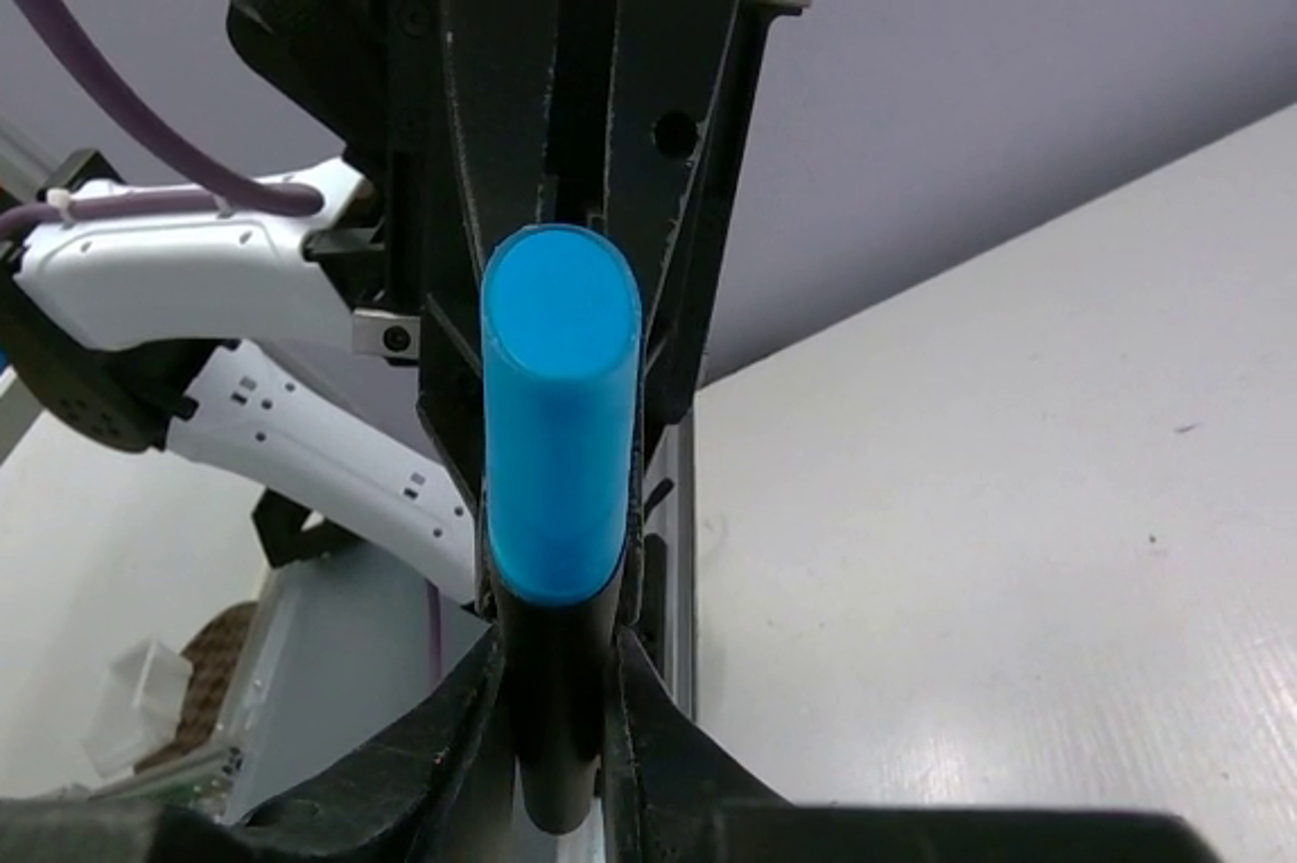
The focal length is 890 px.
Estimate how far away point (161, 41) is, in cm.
60.4
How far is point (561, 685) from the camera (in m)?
0.121
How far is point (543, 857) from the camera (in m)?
0.584
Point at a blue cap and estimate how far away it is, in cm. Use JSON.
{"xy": [561, 292], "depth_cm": 8.2}
